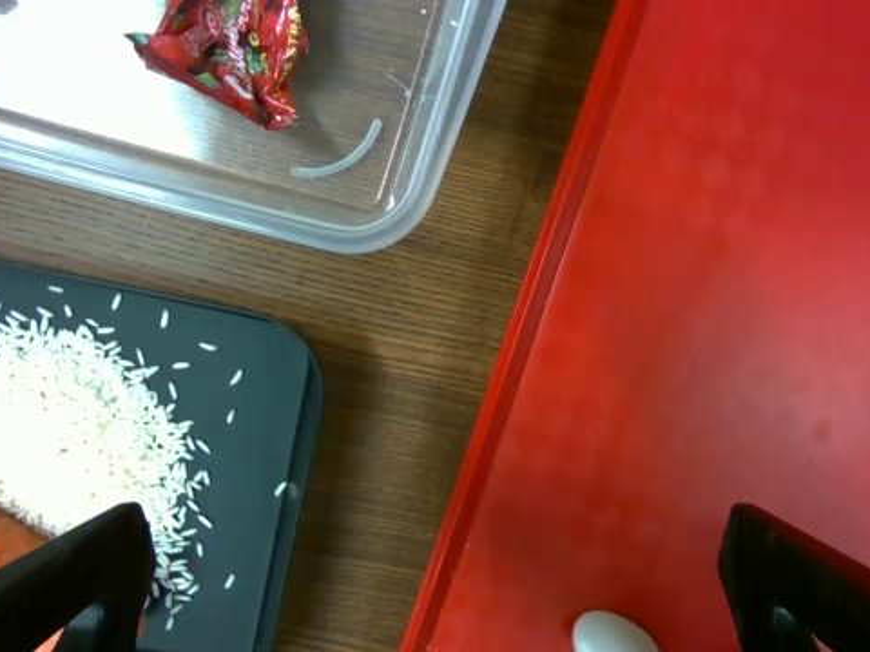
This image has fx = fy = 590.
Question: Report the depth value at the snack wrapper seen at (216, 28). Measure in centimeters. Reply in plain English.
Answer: 17.8 cm or so.

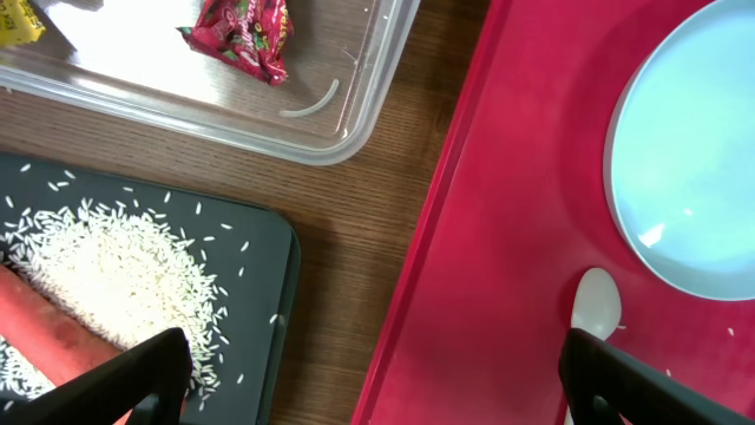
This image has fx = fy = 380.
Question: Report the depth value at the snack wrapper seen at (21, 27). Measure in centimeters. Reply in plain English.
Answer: 19.2 cm or so.

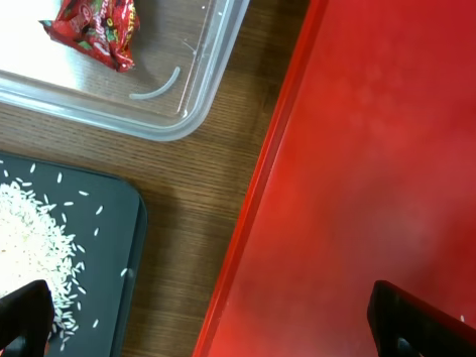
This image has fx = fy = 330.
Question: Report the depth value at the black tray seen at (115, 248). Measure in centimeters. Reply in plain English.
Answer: 23.4 cm or so.

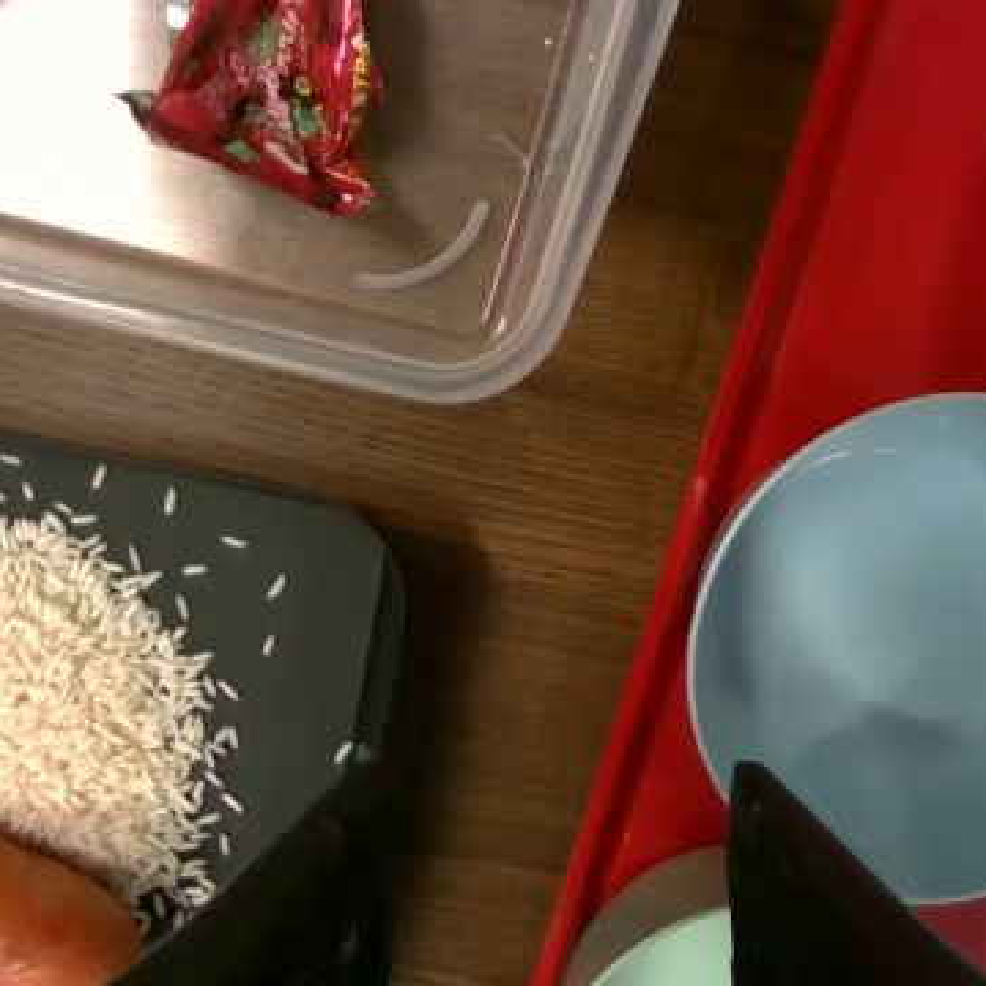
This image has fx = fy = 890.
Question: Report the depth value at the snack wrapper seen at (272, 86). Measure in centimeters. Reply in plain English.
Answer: 18.5 cm or so.

